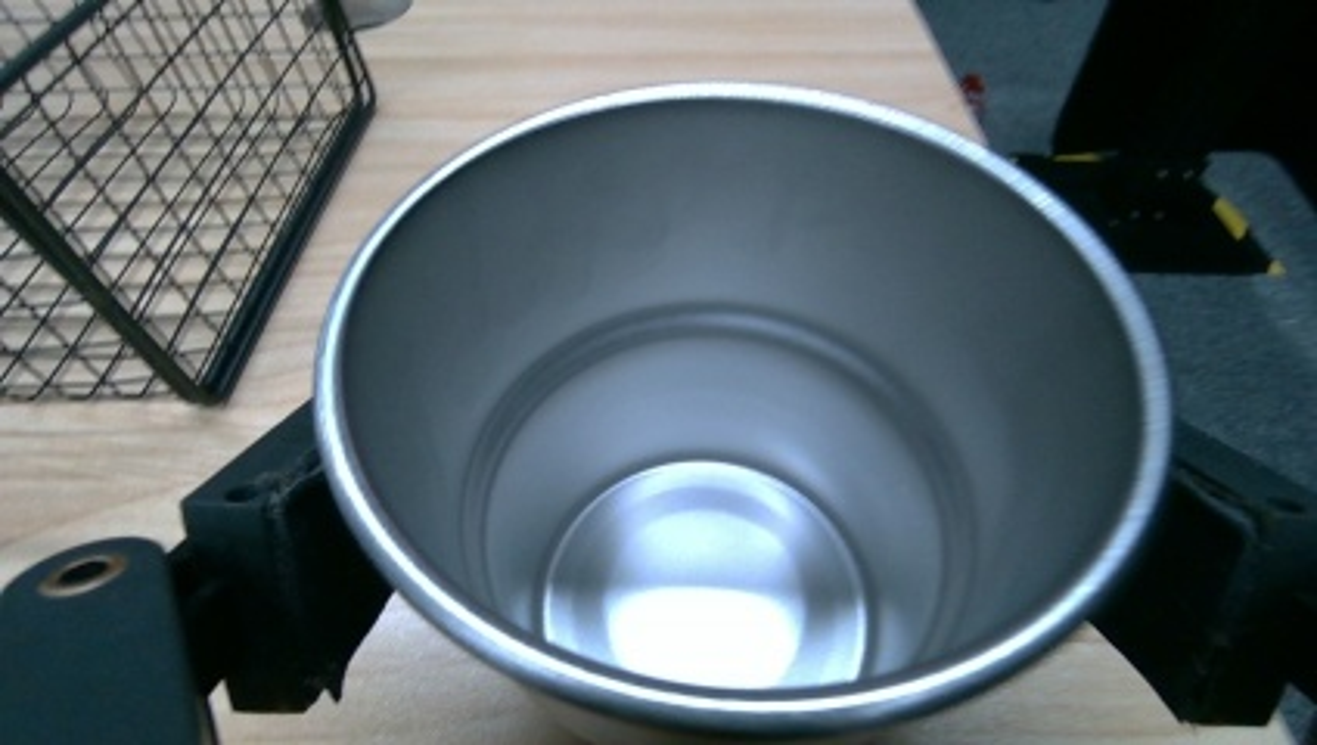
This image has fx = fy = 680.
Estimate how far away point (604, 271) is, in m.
0.10
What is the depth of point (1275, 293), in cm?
103.7
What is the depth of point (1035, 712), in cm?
11.8
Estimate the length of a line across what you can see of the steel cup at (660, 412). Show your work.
Physical size ~ 6.6 cm
Opposite edges: (318, 424), (1169, 395)
Apparent size = sqrt((1169 - 318)**2 + (424 - 395)**2) = 851 px
